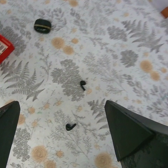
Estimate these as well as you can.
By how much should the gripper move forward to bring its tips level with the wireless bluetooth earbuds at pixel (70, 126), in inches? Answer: Looks like 3.9 in.
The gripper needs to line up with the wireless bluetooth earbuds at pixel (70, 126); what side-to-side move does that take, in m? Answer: Roughly 0.022 m right for the wireless bluetooth earbuds at pixel (70, 126).
